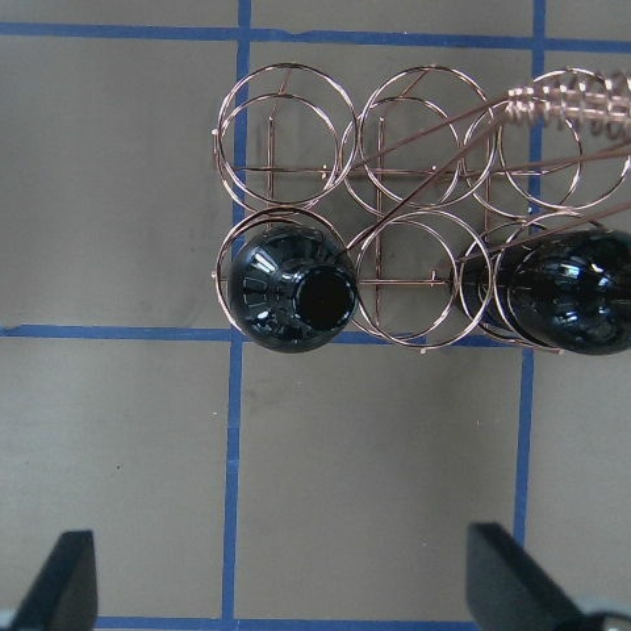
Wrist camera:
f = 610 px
quick check: the basket @ (413, 171) left or right of the tool tip
Reply in plain English. Answer: That's right.
Find the gripper-frame vertical offset from the pointing axis to the basket @ (413, 171). [centimetres] No need to be exact. Reply in plain English. Answer: 14 cm up in the tool frame.
